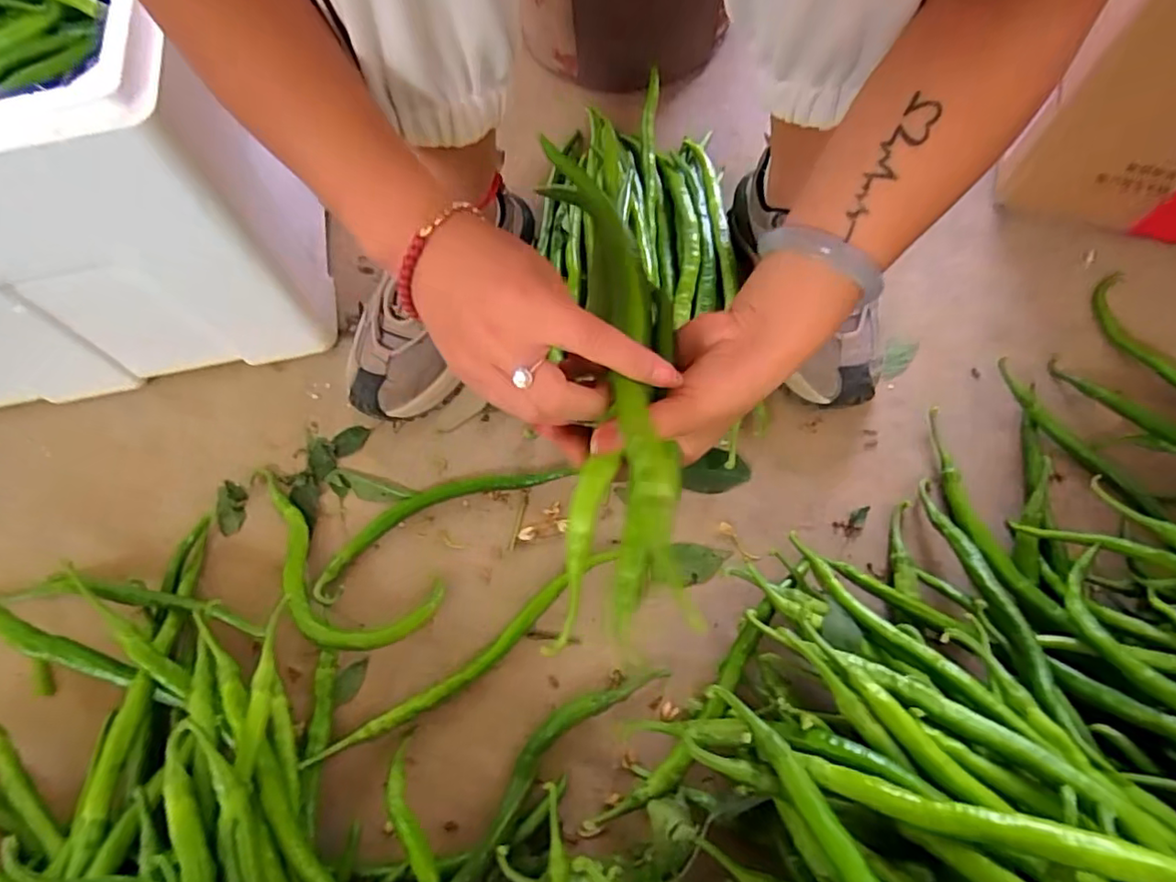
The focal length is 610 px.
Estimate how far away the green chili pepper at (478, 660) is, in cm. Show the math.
Edge pixels: (307, 768), (610, 550)
Actual size ≈ 26.6 cm
Apparent size = √((610 - 307)² + (768 - 550)²) = 373 px
Depth = focal length × actual size / apparent size = 610 × 26.6 / 373 = 43.5 cm
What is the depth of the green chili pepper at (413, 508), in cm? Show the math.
Edge pixels: (317, 602), (565, 468)
Actual size ≈ 22.2 cm
Apparent size = √((565 - 317)² + (602 - 468)²) = 282 px
Depth = focal length × actual size / apparent size = 610 × 22.2 / 282 = 48.0 cm
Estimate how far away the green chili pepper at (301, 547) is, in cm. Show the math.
Edge pixels: (265, 477), (443, 593)
Actual size ≈ 15.9 cm
Apparent size = √((443 - 265)² + (593 - 477)²) = 212 px
Depth = focal length × actual size / apparent size = 610 × 15.9 / 212 = 45.8 cm
